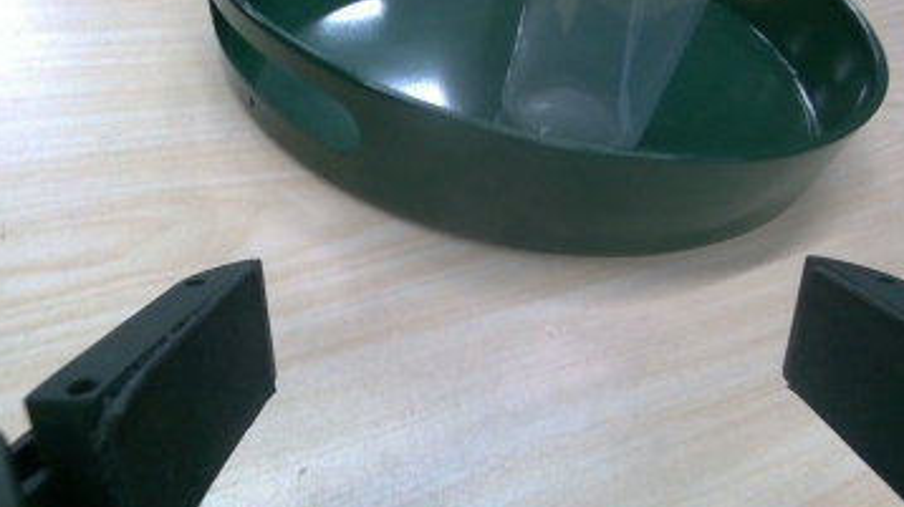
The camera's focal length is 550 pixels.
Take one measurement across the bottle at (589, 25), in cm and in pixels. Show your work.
Actual size ≈ 5.8 cm
Opposite edges: (523, 9), (682, 49)
Size in pixels = √((682 − 523)² + (49 − 9)²) = 164 px
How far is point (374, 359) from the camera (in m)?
0.16
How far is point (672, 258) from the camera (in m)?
0.20
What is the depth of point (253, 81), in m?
0.20
